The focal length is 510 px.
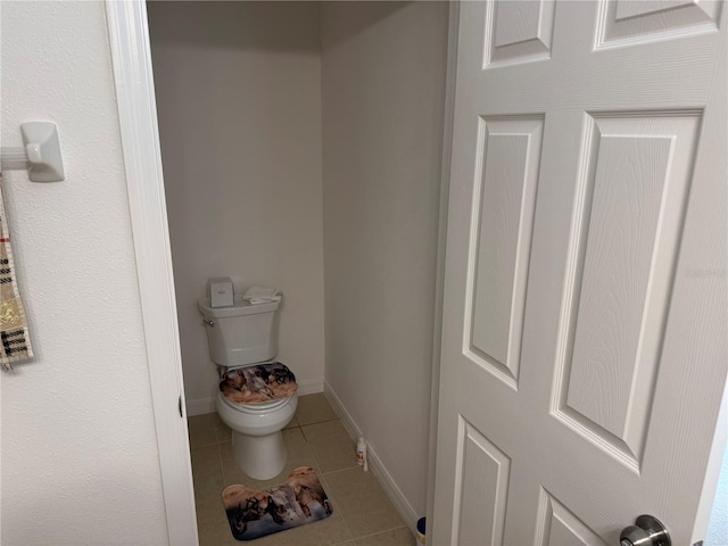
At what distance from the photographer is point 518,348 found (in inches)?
44.7

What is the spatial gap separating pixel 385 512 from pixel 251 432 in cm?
66

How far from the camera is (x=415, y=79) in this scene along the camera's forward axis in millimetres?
1695

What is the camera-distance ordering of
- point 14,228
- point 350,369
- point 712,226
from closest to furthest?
point 712,226 < point 14,228 < point 350,369

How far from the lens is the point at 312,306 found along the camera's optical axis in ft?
9.62

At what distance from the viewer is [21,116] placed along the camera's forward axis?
87 cm

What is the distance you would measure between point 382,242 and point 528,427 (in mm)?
1088

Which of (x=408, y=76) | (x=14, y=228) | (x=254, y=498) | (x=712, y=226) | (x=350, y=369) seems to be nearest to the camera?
(x=712, y=226)

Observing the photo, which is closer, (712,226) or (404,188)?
(712,226)

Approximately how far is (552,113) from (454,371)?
0.71 metres

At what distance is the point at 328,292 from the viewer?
2850 mm

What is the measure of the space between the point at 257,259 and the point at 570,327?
2.00 meters

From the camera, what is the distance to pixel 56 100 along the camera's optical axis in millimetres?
876

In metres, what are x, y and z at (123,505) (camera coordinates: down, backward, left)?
(0.50, -1.10, 0.52)

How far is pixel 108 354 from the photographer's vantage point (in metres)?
1.01

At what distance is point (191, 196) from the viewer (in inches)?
99.3

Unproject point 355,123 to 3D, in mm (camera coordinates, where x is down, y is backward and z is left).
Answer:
(-654, -2236, 37)

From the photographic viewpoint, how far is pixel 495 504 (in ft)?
4.21

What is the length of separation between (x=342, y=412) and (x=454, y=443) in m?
1.40

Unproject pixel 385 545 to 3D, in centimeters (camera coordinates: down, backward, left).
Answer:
(104, -196, -8)

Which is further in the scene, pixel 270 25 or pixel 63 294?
pixel 270 25

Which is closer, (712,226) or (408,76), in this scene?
(712,226)

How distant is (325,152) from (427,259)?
1183 mm
